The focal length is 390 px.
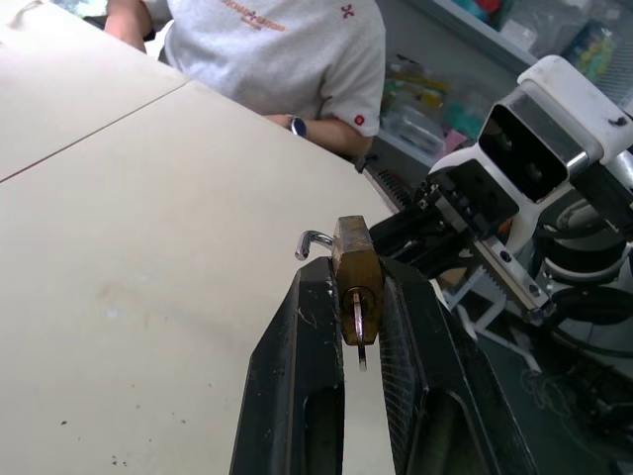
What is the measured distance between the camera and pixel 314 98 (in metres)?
0.765

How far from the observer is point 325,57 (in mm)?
716

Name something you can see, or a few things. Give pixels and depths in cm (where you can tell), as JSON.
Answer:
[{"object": "brass padlock", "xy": [356, 265], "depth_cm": 8.7}, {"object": "silvery shackle", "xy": [312, 237]}, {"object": "key", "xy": [358, 328], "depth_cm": 8.6}]

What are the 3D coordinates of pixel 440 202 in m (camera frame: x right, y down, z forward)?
(0.052, -0.016, 0.164)

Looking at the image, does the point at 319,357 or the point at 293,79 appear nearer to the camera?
the point at 319,357

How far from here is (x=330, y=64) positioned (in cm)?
72.4

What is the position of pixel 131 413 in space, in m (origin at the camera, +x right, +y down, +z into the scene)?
(-0.086, 0.081, 0.179)

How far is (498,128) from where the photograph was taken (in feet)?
0.502

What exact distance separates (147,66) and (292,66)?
28.5 centimetres

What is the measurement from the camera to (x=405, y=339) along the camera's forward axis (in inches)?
2.59

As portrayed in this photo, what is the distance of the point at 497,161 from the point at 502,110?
0.079 ft

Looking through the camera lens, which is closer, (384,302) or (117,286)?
(384,302)

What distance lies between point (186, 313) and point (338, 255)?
174 mm

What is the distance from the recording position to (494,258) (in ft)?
0.519

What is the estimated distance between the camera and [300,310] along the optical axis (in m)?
0.071

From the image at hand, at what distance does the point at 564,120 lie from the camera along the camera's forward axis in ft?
0.457

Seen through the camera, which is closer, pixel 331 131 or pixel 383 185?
pixel 383 185

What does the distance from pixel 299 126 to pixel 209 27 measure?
257 millimetres
